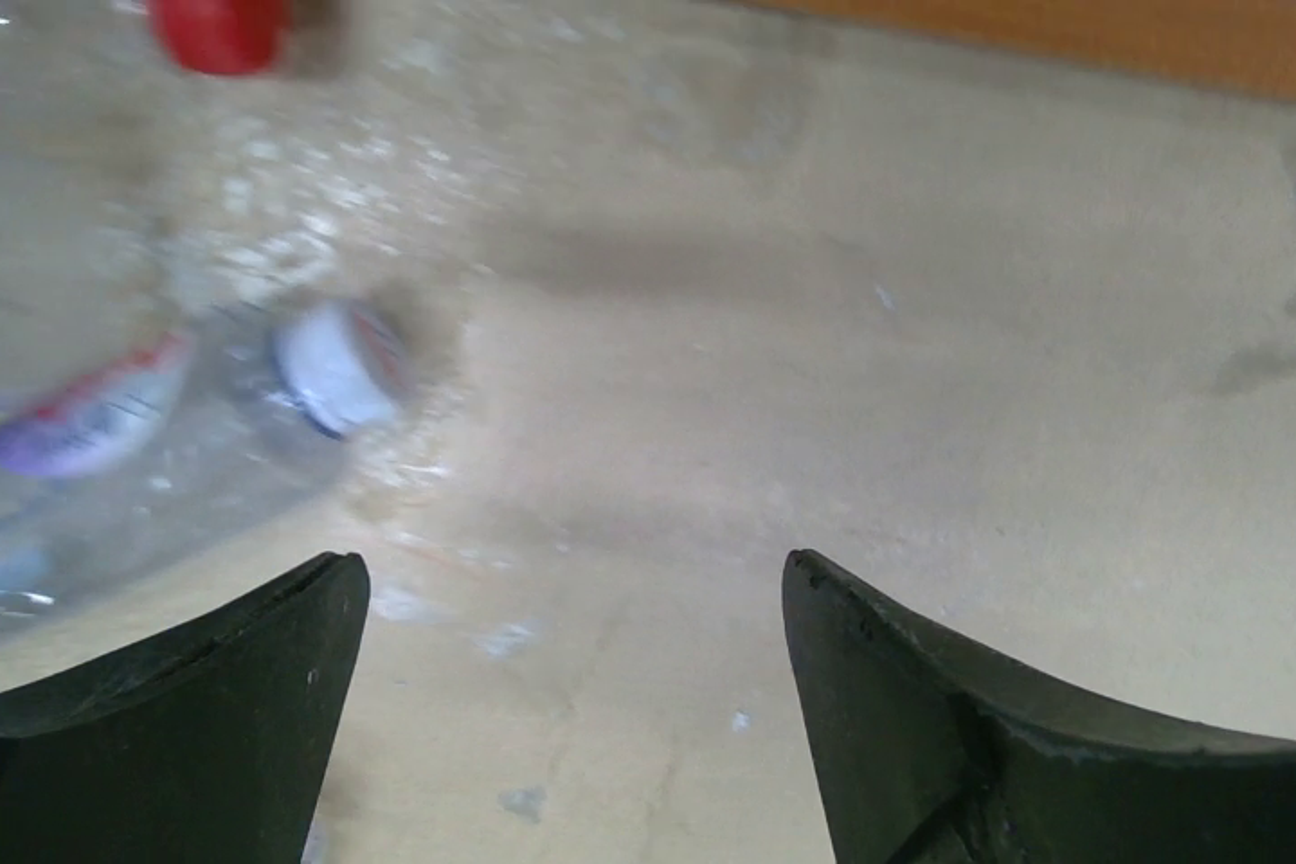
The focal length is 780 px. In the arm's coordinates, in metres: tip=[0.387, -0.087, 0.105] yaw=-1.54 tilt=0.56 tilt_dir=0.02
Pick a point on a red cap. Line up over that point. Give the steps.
Red cap: pixel (220, 35)
Going straight down, the gripper lands at: (582, 434)
Gap right in the image ≈ -0.075 m
Gap up in the image ≈ 0.100 m
Image right, in the arm's axes = (cos(yaw), sin(yaw)) = (cos(-1.54), sin(-1.54)) = (0.031, -1.000)
Image up, in the arm's axes = (-sin(yaw), cos(yaw)) = (1.000, 0.031)
Move = gap right × image right + gap up × image up = -0.075 × (0.031, -1.000) + 0.100 × (1.000, 0.031) = (0.098, 0.078) m
Target = tip + move = (0.387, -0.087) + (0.098, 0.078) = (0.485, -0.009) m
Distance to move = √(0.098² + 0.078²) = 0.125 m
Lined up already (within 0.02 m)? 0.125 ≥ 0.02, so no
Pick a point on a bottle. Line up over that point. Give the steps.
Bottle: pixel (193, 436)
Going straight down, the gripper lands at: (582, 434)
Gap right in the image ≈ -0.118 m
Gap up in the image ≈ -0.001 m
Image right, in the arm's axes = (cos(yaw), sin(yaw)) = (cos(-1.54), sin(-1.54)) = (0.031, -1.000)
Image up, in the arm's axes = (-sin(yaw), cos(yaw)) = (1.000, 0.031)
Move = gap right × image right + gap up × image up = -0.118 × (0.031, -1.000) + (-0.001) × (1.000, 0.031) = (-0.005, 0.118) m
Target = tip + move = (0.387, -0.087) + (-0.005, 0.118) = (0.382, 0.031) m
Distance to move = √((-0.005)² + 0.118²) = 0.118 m
Lined up already (within 0.02 m)? 0.118 ≥ 0.02, so no
